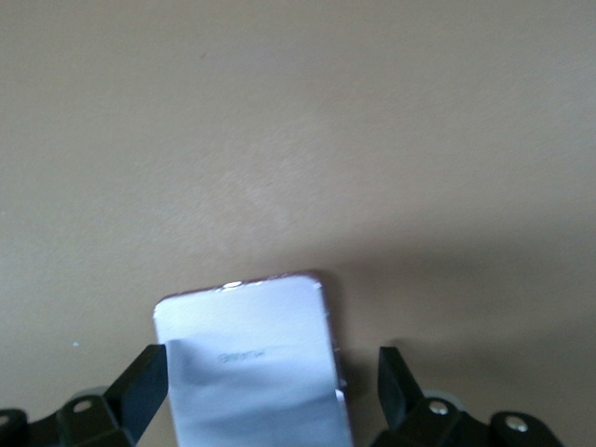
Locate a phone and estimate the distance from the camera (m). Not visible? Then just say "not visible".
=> <252, 358>, 0.151 meters
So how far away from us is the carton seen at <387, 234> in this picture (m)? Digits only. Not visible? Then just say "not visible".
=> not visible
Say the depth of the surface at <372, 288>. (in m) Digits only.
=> 0.160
